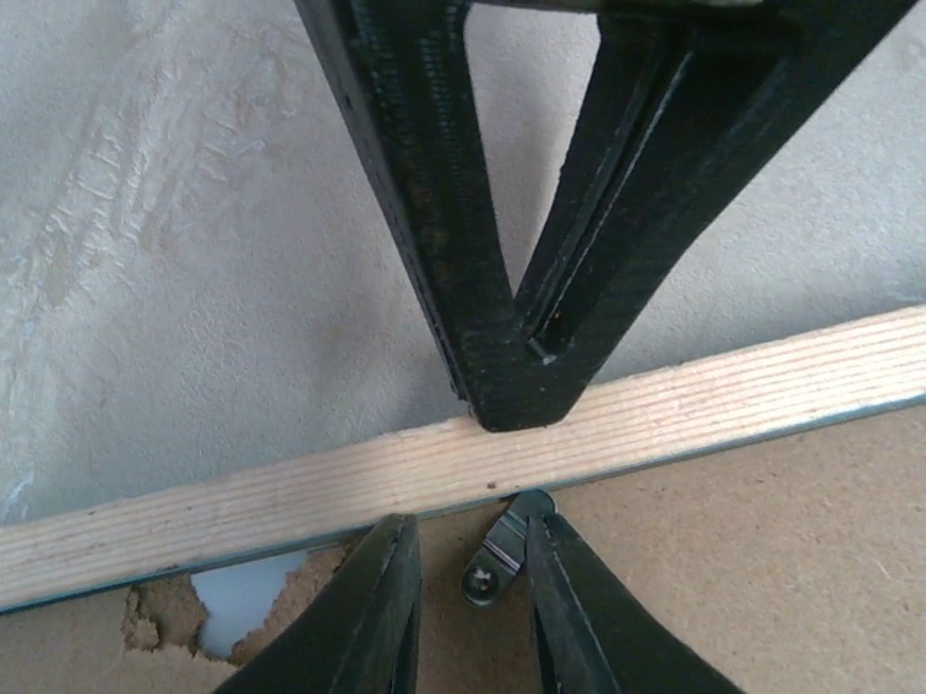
- Please give the three-axis offset from the jaws to the wood rail near (291,485).
A: right 31 mm / up 9 mm / forward 5 mm
B: left 31 mm / up 9 mm / forward 5 mm
- B
- Distance of the small metal clip near (499,555) from the gripper fingertips (mm)?
- 5 mm
